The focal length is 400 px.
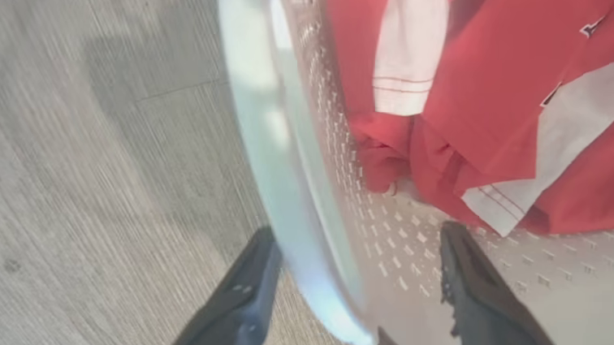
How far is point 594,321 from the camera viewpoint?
0.545 ft

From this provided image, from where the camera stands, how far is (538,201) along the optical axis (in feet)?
0.68

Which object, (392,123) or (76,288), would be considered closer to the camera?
(392,123)

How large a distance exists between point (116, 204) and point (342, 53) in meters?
0.18

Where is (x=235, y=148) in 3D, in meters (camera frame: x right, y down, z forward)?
(-0.044, -0.015, 0.266)

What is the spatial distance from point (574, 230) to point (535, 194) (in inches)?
1.41

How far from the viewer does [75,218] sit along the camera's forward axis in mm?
284

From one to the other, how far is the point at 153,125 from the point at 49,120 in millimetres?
59

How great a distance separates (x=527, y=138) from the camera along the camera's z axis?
18.7cm

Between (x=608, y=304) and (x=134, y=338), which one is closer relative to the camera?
(x=608, y=304)

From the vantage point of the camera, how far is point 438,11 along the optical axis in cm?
18.0

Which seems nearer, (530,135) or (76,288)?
(530,135)

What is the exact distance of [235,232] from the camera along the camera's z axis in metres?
0.29

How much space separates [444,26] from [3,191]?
282mm

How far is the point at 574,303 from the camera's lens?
0.18m

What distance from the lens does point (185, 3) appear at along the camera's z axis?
23.4 cm

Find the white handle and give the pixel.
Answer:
[253, 66]

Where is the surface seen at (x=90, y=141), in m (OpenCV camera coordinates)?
(-0.129, -0.018, 0.264)
